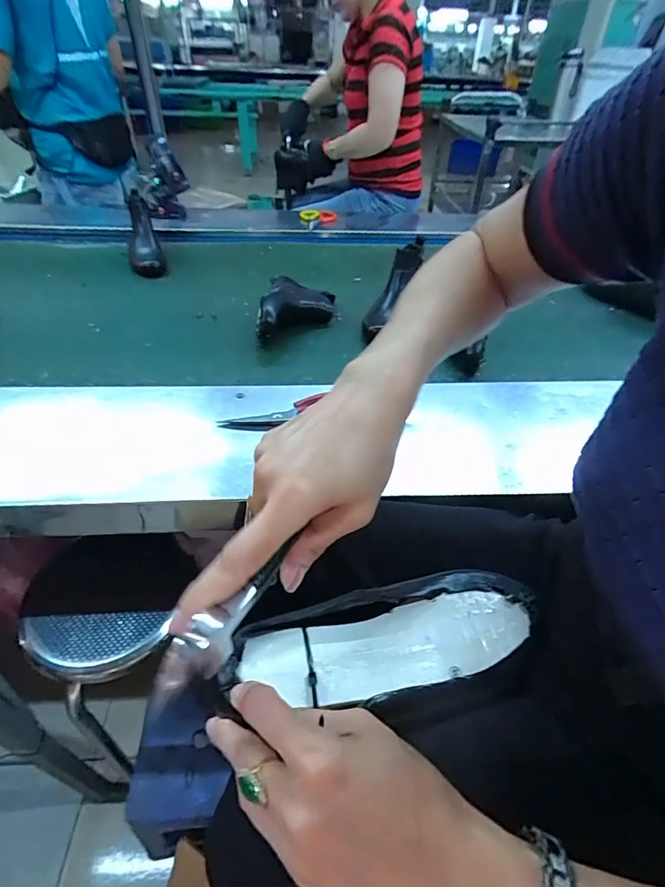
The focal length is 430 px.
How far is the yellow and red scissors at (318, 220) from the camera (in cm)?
132.9
